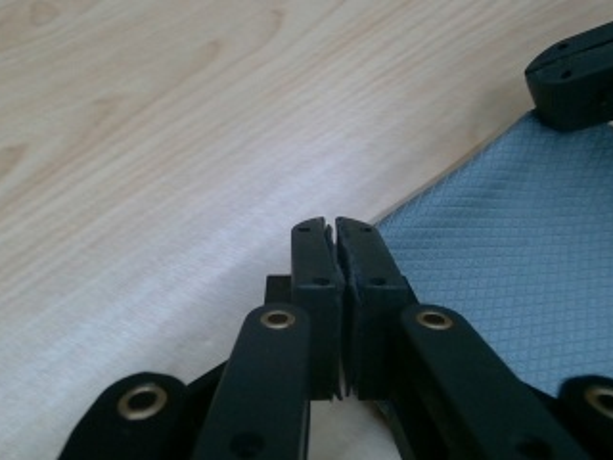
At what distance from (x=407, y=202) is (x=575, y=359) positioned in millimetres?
62

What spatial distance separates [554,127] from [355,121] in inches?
2.67

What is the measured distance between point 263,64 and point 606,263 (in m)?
0.138

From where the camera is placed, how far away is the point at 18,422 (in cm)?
10.2

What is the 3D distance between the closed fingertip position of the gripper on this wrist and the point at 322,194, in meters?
0.034

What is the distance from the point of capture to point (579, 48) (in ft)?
0.431

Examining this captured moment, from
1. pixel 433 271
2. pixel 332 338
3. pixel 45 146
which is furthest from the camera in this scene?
pixel 45 146

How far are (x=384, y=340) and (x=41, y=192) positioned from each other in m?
0.119

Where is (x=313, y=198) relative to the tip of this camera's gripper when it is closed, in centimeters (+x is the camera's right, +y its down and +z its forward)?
(-0.3, -1.8, 2.7)

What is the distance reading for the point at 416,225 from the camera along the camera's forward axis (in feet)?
0.409

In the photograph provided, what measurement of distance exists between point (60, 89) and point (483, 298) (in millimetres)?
161

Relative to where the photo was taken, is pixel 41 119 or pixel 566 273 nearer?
pixel 566 273

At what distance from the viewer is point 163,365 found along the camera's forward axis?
112 mm

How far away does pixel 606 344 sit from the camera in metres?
0.110

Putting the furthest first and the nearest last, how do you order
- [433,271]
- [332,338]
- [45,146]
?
[45,146]
[433,271]
[332,338]

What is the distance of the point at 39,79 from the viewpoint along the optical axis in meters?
0.151

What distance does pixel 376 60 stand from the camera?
17.3cm

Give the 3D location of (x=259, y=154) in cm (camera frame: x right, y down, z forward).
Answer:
(-1.7, -2.7, 14.6)

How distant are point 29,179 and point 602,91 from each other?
18.1cm

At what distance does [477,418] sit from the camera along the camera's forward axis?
50 mm

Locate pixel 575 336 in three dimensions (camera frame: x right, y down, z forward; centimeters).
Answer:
(7.0, 2.8, 11.0)

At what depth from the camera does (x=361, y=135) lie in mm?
155

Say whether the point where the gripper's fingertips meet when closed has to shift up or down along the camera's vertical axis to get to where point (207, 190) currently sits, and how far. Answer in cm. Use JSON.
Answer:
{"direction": "up", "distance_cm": 2.1}

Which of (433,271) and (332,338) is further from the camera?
(433,271)

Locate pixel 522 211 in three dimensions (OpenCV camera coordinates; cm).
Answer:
(6.8, -0.6, 13.3)

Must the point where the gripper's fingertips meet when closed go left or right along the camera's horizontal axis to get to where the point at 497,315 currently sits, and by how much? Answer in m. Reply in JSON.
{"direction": "right", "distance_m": 0.045}
